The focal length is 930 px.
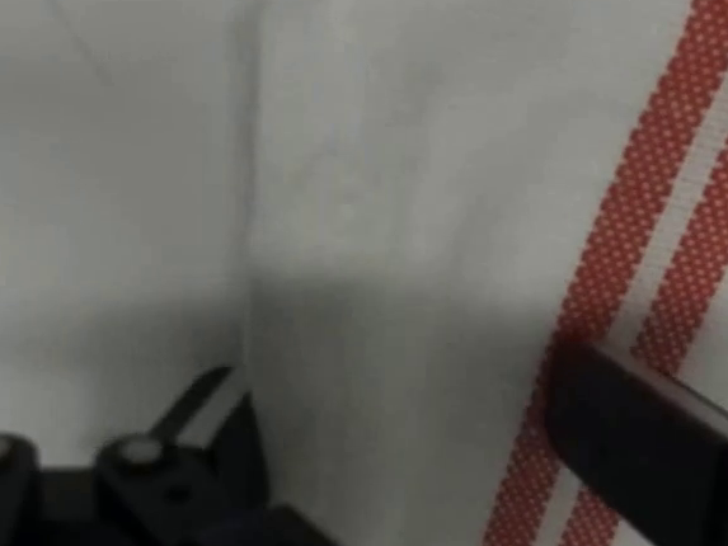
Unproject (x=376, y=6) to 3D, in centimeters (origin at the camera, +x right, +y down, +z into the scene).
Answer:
(0.2, -4.0, 14.2)

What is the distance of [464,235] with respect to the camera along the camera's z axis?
0.154 meters

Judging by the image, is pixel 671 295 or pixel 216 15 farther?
pixel 671 295

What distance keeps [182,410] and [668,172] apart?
0.086 meters

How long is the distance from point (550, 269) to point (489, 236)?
12 millimetres

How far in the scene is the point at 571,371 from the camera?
0.158 m

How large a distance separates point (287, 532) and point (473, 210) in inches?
2.87

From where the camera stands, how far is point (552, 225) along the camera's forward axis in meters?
0.155

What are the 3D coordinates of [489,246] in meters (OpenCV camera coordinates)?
(0.020, -0.004, 0.155)

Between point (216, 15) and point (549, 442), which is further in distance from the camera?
point (549, 442)

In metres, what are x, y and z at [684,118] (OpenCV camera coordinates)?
(0.050, -0.024, 0.154)

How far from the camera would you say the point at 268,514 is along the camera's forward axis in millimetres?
97

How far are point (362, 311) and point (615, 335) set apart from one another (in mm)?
44

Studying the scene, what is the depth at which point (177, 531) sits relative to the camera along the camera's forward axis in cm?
10.1

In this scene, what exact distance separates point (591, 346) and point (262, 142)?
6.3 centimetres

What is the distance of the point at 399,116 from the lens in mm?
148

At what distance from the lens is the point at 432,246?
15.4 cm

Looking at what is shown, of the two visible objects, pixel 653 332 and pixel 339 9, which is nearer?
pixel 339 9

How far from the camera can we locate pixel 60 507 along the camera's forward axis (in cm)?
11.4

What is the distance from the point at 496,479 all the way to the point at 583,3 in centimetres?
8.1

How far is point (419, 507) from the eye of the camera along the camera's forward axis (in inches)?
6.60
